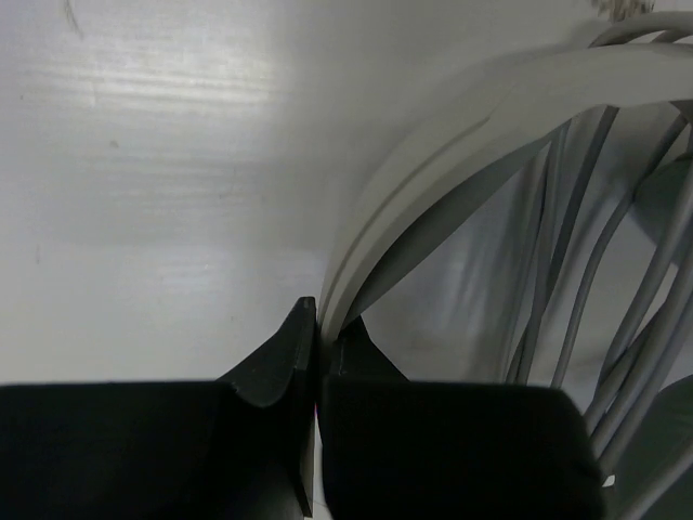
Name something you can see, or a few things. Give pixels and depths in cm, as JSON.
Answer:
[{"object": "headband", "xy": [455, 119], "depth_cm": 10.3}]

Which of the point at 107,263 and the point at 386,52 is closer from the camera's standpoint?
the point at 386,52

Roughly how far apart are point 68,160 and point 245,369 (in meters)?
0.119

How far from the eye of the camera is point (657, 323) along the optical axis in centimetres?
10.9

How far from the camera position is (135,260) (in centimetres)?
17.1

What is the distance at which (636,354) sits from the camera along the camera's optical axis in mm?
115

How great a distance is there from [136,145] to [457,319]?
5.85 inches

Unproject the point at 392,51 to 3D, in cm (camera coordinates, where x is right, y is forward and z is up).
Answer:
(1.6, 14.4, 7.2)

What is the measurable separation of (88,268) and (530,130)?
16.8 centimetres

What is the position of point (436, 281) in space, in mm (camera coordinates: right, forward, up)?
(39, 184, -7)

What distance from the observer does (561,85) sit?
0.095 metres

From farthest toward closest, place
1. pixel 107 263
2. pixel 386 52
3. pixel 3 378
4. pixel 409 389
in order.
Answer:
1. pixel 3 378
2. pixel 107 263
3. pixel 386 52
4. pixel 409 389

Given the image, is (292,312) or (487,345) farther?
(487,345)

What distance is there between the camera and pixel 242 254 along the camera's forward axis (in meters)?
0.173

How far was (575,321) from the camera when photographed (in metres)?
0.188

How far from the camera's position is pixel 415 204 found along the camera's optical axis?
0.099 metres

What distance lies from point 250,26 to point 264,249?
0.262ft

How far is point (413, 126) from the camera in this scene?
0.509 ft
